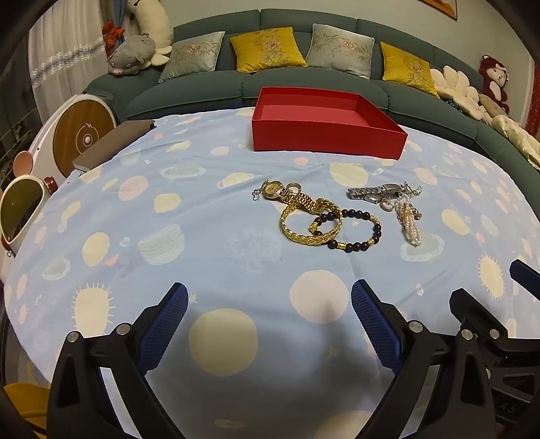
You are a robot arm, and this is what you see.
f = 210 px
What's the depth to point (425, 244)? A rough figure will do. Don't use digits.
Eighteen centimetres
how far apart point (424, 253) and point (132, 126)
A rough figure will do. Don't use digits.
Sixty-two centimetres
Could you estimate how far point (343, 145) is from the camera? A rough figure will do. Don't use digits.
Twenty-eight centimetres
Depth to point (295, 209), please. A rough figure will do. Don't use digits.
Twenty-two centimetres
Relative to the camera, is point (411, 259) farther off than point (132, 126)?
No
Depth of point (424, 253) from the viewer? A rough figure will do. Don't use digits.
Seventeen centimetres
